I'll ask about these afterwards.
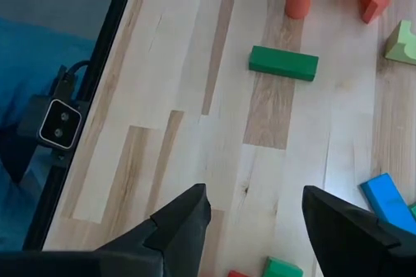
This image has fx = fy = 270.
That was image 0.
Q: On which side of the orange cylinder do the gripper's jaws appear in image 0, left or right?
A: left
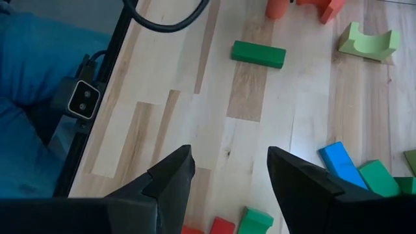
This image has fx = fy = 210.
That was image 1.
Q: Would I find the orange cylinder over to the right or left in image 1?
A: right
